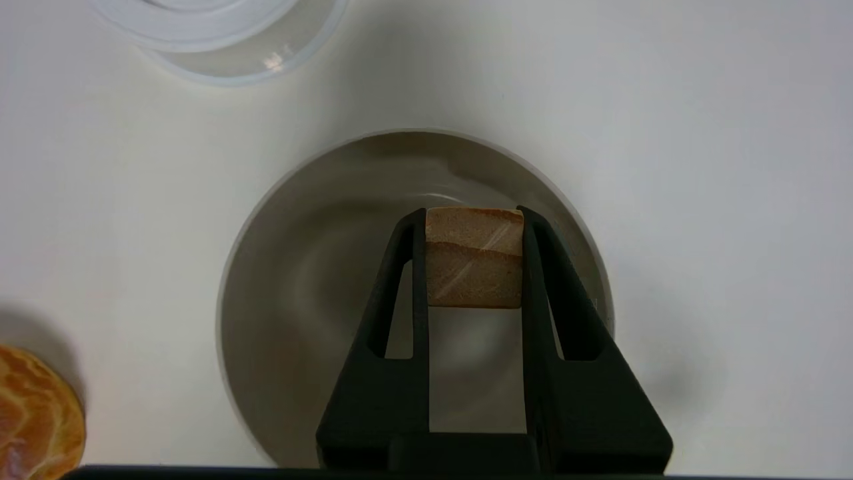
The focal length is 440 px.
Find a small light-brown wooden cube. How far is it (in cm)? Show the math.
Pixel: (473, 257)
Edge pixels: (473, 307), (475, 208)
Span in pixels = √((475 − 473)² + (307 − 208)²) = 99 px
True span ≈ 2.8 cm
Depth = focal length × true span / span in pixels = 440 × 2.8 / 99 = 12.4 cm
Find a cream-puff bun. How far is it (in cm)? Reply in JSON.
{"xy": [36, 417], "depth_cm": 15.3}
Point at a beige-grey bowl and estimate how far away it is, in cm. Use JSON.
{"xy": [286, 267], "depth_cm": 16.0}
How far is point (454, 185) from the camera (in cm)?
17.6
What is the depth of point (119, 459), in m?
0.18
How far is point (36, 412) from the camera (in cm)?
15.3
